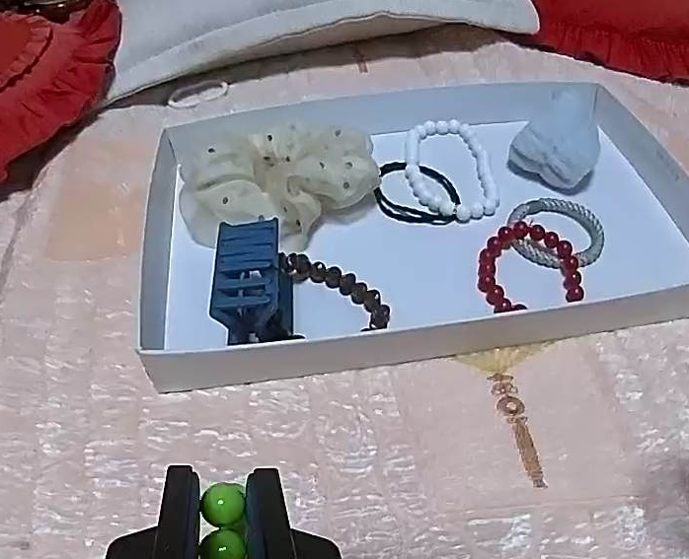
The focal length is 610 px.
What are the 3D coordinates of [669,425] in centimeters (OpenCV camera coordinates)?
(16.3, 6.5, 26.3)

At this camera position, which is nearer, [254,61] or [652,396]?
[652,396]

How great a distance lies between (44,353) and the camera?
1.007ft

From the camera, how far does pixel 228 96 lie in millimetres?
500

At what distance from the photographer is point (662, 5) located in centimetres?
50.4

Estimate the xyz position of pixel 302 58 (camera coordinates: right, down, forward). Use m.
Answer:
(-0.032, -0.206, 0.541)

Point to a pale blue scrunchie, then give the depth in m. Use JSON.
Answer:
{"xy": [556, 143], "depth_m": 0.363}

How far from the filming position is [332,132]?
387 mm

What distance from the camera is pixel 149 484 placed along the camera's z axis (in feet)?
0.825

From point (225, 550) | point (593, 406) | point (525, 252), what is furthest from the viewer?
point (525, 252)

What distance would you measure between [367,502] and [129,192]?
27.7 cm

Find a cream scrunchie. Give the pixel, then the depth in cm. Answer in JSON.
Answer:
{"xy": [275, 178], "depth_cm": 34.5}

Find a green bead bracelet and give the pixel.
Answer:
(227, 555)

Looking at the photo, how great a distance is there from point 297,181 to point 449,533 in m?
0.204

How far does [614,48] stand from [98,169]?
47.9 centimetres

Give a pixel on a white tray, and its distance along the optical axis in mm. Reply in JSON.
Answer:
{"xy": [422, 335], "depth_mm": 278}

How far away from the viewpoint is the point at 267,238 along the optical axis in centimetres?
29.2

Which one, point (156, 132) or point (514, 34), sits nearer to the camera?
point (156, 132)

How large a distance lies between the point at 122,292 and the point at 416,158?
0.681 feet

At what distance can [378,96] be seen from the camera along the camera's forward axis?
422 mm

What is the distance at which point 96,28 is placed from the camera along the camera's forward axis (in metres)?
0.486
